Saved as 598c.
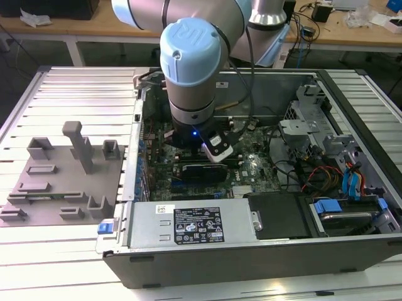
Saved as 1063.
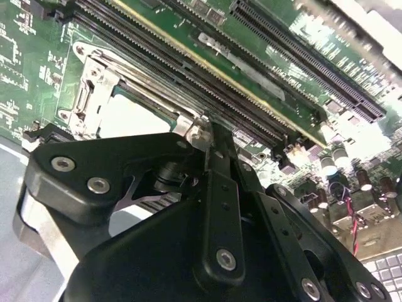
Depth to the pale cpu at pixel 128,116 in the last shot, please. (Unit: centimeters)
15.6
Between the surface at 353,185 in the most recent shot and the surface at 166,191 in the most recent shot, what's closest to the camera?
surface at 166,191 in the most recent shot
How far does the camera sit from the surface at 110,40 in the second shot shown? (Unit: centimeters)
13.1
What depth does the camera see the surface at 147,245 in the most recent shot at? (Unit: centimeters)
6.4
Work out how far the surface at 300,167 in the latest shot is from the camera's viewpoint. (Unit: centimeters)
16.6
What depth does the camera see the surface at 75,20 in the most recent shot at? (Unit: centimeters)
12.5
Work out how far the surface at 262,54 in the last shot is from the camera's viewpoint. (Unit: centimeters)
12.3
